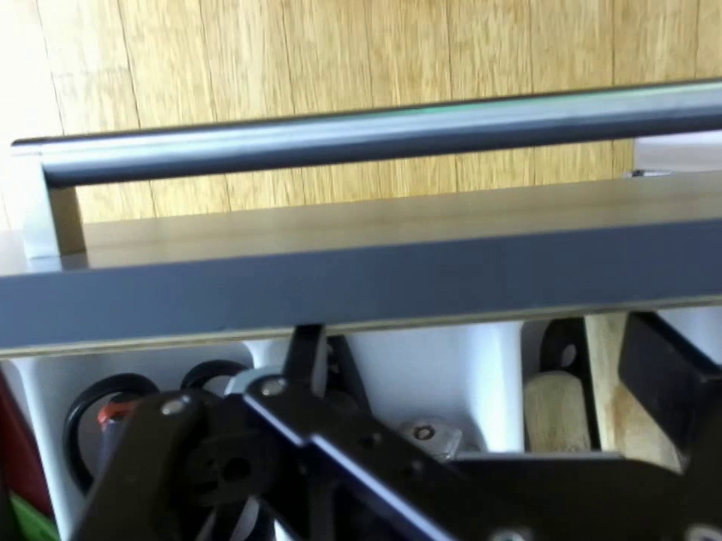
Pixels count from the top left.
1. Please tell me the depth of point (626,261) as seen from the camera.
~13.4 cm.
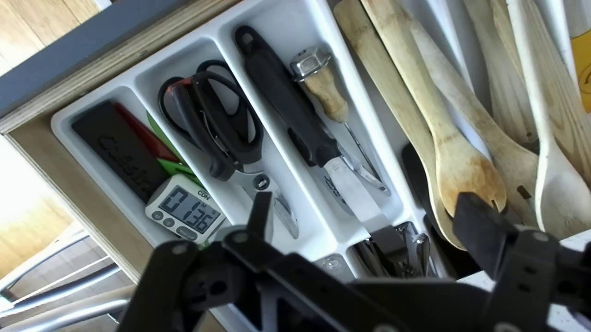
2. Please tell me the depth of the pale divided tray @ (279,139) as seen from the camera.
~32.9 cm.
